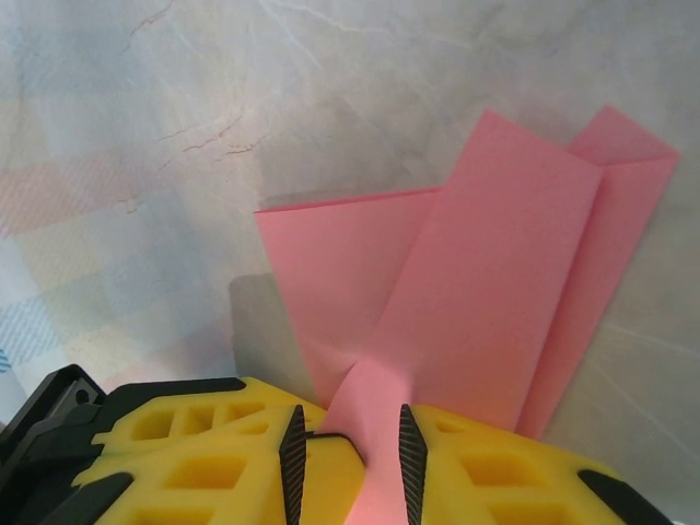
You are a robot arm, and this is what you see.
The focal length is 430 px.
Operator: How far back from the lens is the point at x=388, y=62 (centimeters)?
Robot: 7.1
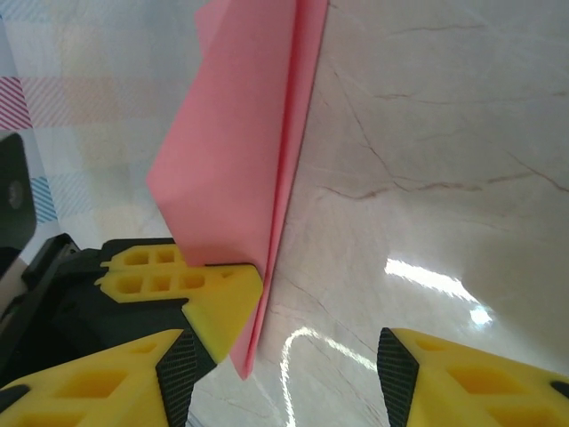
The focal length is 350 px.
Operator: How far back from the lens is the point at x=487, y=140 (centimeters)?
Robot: 8.6
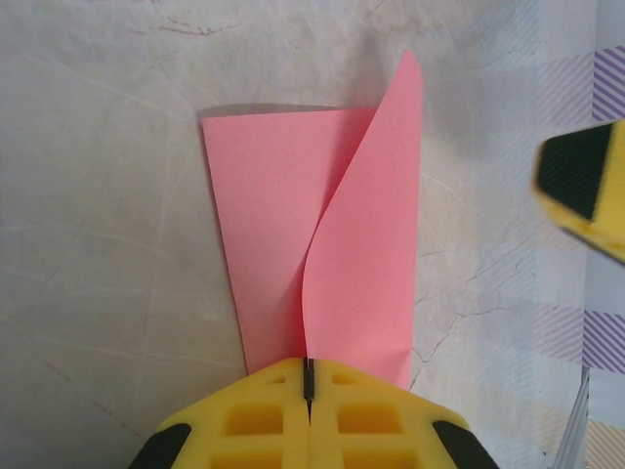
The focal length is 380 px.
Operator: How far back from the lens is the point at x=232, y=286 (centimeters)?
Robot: 8.2
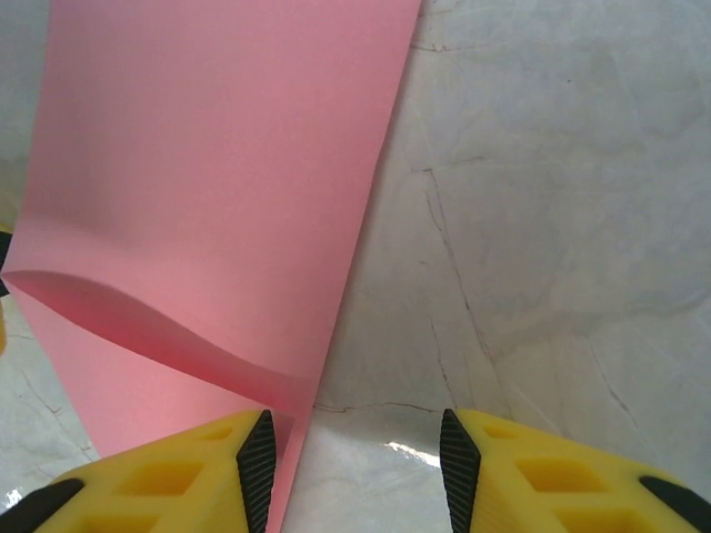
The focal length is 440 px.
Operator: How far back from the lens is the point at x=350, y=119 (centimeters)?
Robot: 9.3
